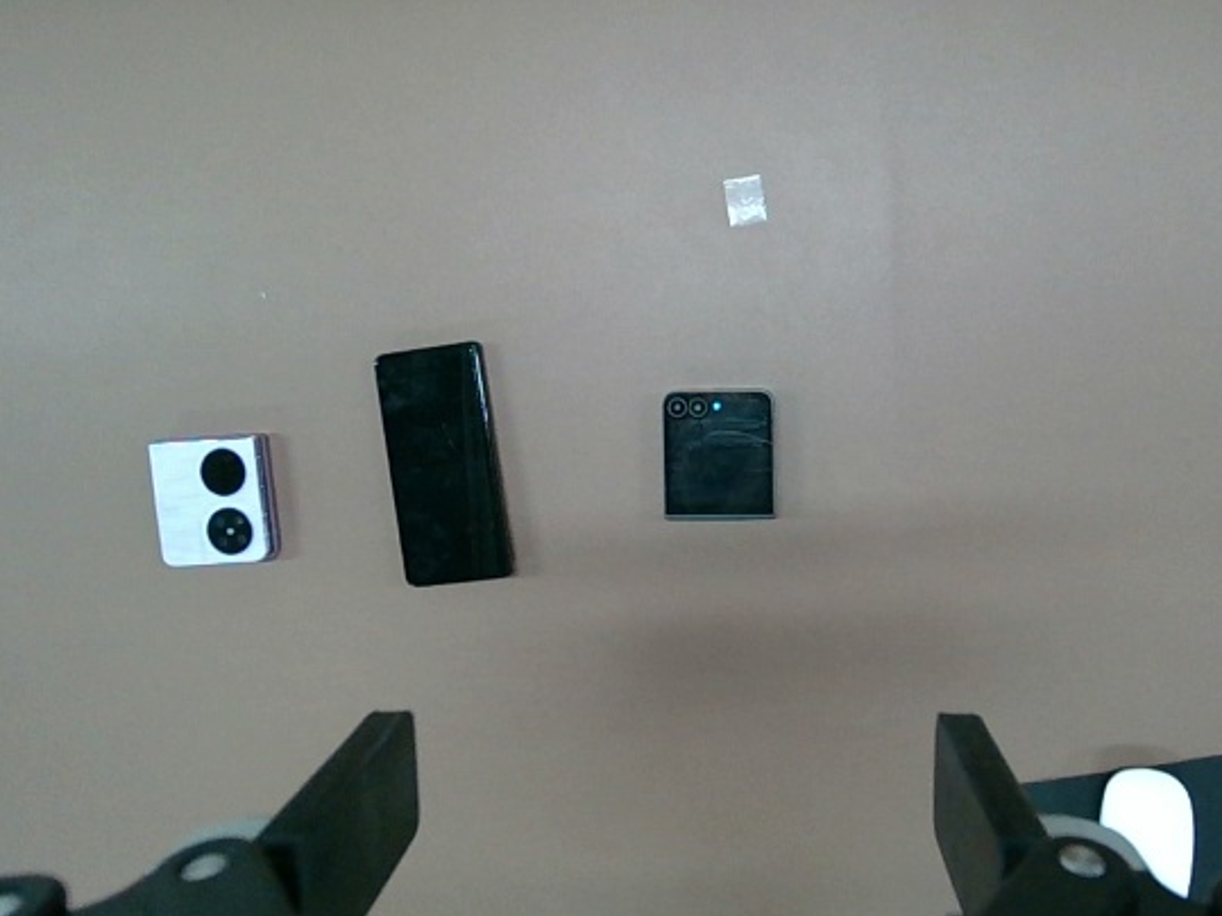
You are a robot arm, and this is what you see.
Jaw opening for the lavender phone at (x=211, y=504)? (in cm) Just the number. 8.1
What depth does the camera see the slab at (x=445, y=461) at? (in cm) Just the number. 57.7
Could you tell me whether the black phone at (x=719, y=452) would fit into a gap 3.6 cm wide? No
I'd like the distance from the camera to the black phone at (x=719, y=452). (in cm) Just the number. 56.7
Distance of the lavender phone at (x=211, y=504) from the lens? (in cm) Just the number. 58.3
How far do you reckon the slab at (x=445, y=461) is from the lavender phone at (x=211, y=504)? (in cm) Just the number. 16.2
